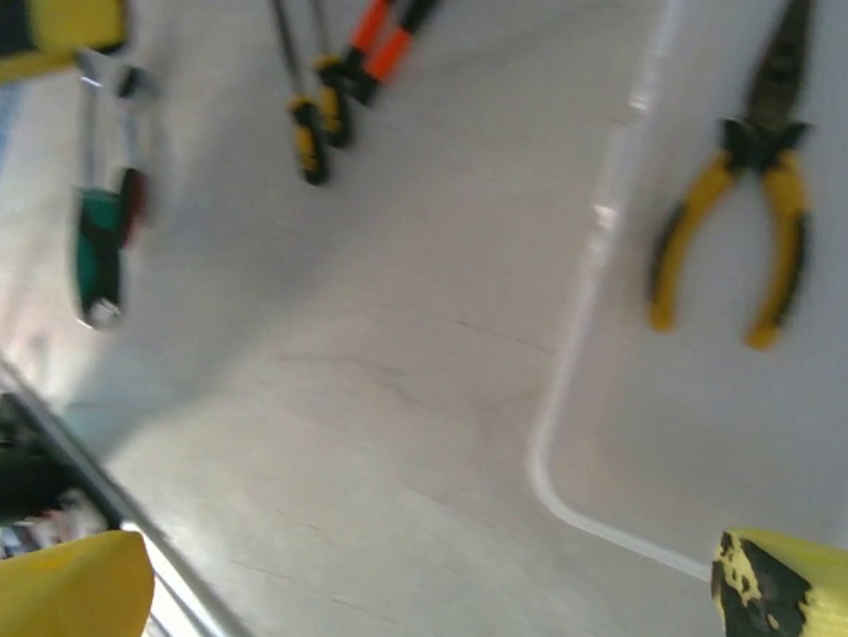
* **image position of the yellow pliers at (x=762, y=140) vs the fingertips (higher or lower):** higher
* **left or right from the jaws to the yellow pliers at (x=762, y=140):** right
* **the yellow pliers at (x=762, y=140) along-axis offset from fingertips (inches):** 7.4
